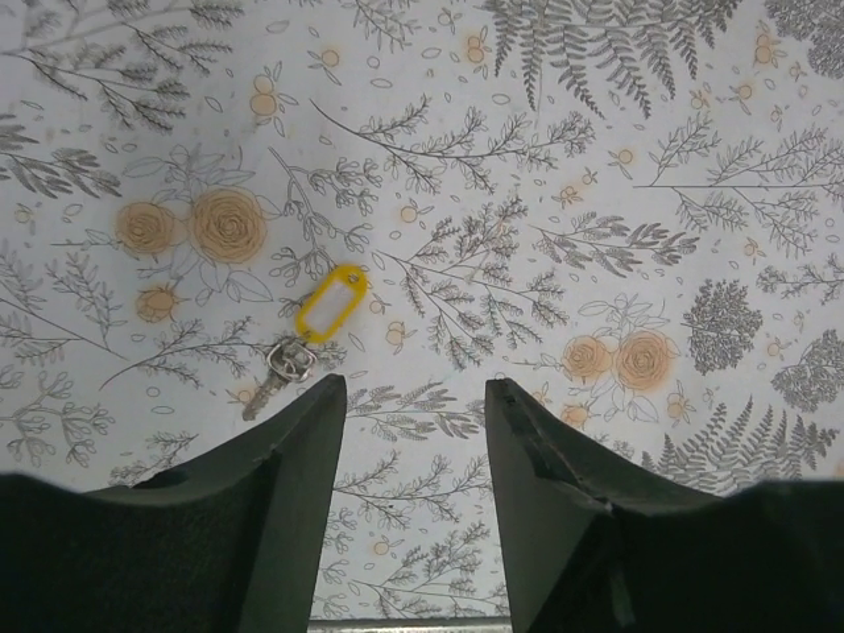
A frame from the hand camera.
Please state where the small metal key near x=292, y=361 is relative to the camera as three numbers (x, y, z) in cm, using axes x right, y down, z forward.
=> -7.4, 2.1, 28.5
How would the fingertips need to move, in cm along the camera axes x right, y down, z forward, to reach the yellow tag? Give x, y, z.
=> -5.2, -2.4, 13.0
